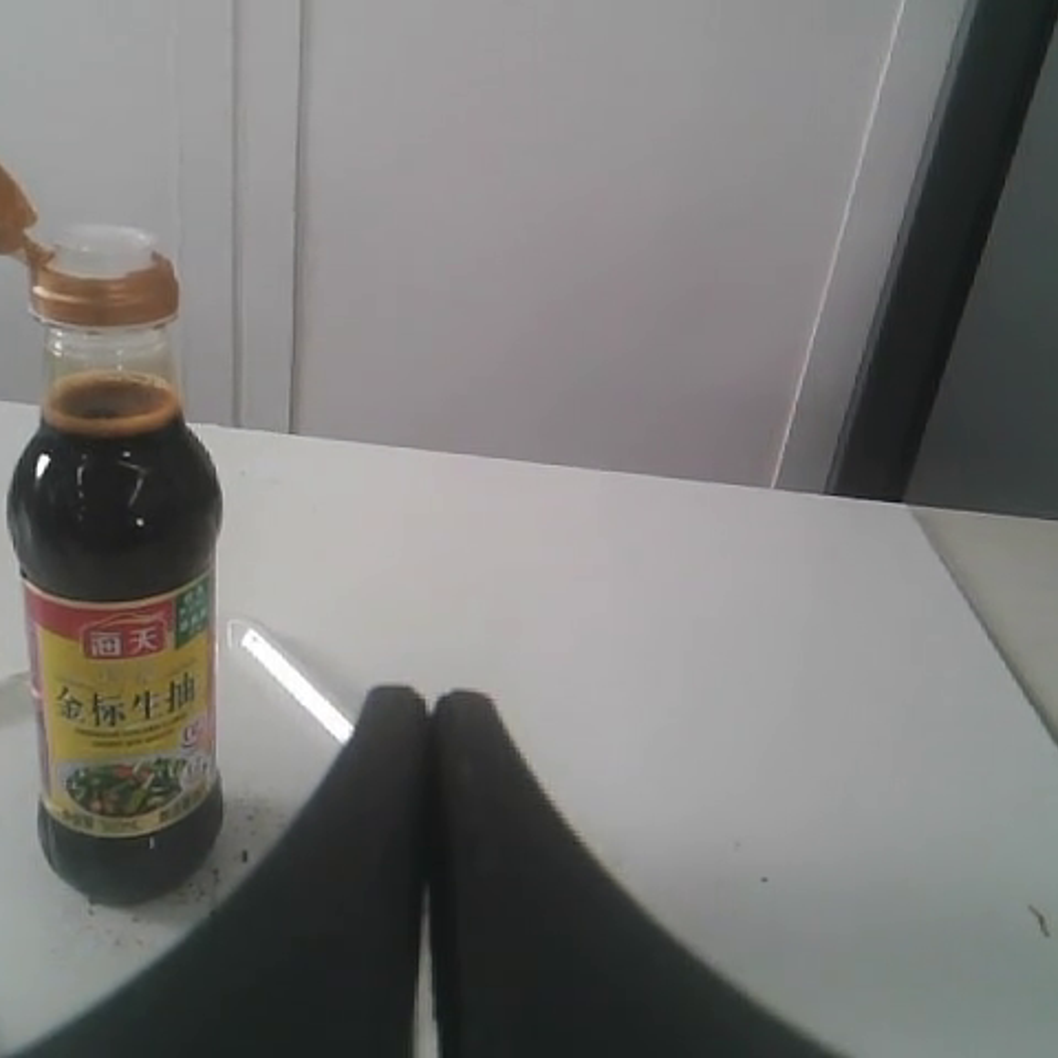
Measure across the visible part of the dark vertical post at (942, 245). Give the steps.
Actual span ≈ 6.8 cm
Endpoints: (902, 233), (980, 258)
Span in pixels = sqrt((980 - 902)^2 + (258 - 233)^2) = 82 px
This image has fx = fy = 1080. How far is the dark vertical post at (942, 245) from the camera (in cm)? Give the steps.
Distance = focal length * actual span / span in pixels = 1080 * 6.8 / 82 = 89.6 cm
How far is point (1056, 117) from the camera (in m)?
0.864
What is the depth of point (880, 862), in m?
0.441
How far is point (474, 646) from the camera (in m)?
0.557
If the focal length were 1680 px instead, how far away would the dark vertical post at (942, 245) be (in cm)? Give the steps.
Distance = focal length * actual span / span in pixels = 1680 * 6.8 / 82 = 139.3 cm
